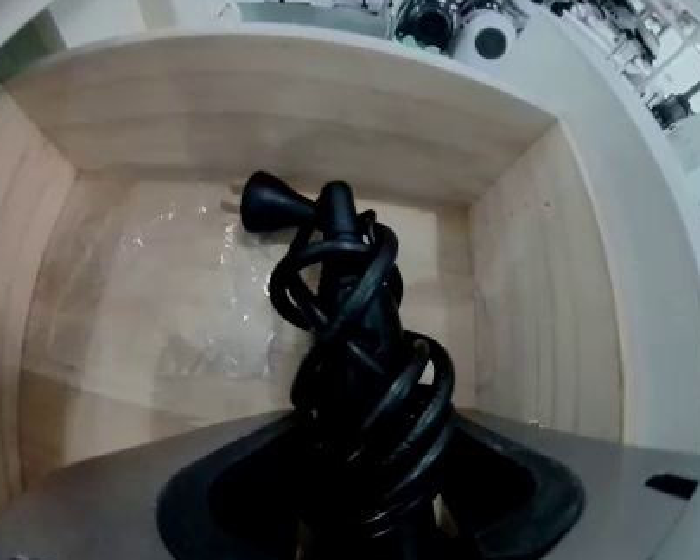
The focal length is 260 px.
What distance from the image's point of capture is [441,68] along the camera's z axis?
2.93 inches

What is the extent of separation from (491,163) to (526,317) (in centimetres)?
7.5

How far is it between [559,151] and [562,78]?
4.0cm

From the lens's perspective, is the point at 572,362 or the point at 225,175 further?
the point at 225,175

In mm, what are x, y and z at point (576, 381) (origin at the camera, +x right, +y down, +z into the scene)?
(76, 34, 67)

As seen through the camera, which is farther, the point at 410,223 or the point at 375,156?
the point at 410,223

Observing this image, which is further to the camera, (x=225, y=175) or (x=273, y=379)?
(x=225, y=175)

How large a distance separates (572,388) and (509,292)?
51 millimetres

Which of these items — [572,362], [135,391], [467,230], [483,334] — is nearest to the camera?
[572,362]

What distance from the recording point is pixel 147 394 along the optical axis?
0.09 meters

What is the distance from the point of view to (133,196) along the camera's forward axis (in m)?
0.12

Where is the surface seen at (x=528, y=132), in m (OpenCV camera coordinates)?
(0.076, -0.065, 0.091)

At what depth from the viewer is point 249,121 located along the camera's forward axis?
0.10m

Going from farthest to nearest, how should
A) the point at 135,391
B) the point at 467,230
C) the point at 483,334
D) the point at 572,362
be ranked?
the point at 467,230 → the point at 483,334 → the point at 135,391 → the point at 572,362

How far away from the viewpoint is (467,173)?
0.393 ft

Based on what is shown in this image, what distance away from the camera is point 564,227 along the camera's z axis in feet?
0.26

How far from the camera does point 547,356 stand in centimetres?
8.2

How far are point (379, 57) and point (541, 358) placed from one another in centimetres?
12.6

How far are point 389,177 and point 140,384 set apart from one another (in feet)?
0.50

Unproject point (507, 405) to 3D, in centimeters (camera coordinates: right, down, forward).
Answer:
(6.9, 5.6, 9.7)

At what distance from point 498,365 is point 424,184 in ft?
0.32

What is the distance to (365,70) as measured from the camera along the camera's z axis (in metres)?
0.08

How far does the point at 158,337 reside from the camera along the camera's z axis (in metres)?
0.10
